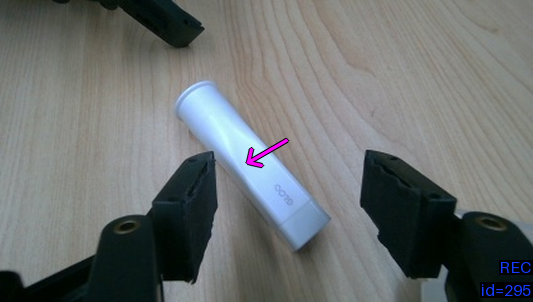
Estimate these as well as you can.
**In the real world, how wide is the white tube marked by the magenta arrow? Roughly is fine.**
It's about 19mm across.

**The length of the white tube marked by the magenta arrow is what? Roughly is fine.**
Estimated 88mm.

